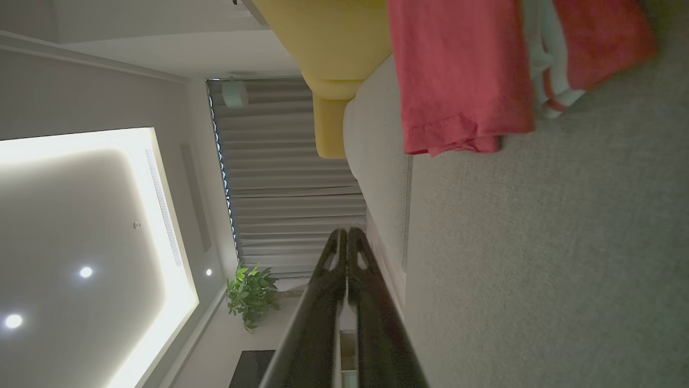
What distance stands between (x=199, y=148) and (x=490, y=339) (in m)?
4.042

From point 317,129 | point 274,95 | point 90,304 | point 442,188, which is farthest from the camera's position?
point 274,95

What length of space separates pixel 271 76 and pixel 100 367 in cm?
335.6

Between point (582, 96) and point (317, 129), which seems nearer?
point (582, 96)

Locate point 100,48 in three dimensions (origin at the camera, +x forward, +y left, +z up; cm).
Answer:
(167.7, 163.1, 111.4)

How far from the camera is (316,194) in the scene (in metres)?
3.892

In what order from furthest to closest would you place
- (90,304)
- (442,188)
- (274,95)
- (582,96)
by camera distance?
(274,95) > (90,304) > (442,188) > (582,96)

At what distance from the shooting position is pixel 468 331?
22.0 centimetres

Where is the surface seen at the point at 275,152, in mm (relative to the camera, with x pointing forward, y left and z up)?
(3655, 961, 872)

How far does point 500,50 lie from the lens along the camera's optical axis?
0.358 ft

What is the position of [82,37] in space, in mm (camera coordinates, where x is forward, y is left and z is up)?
(1496, 1590, 1074)

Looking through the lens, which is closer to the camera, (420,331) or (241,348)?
(420,331)

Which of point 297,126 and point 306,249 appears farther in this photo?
point 306,249

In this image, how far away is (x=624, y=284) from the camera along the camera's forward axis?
0.104 metres

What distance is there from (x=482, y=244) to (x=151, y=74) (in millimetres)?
3362

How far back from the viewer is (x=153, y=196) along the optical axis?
9.160 feet

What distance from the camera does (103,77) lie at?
6.831 feet

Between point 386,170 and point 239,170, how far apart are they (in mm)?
3498

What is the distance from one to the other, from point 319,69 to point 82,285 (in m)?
2.383

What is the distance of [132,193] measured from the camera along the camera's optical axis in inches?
99.05

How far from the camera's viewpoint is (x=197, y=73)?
289.2 centimetres

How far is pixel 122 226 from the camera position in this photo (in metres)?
2.388

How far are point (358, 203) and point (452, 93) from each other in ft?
12.437
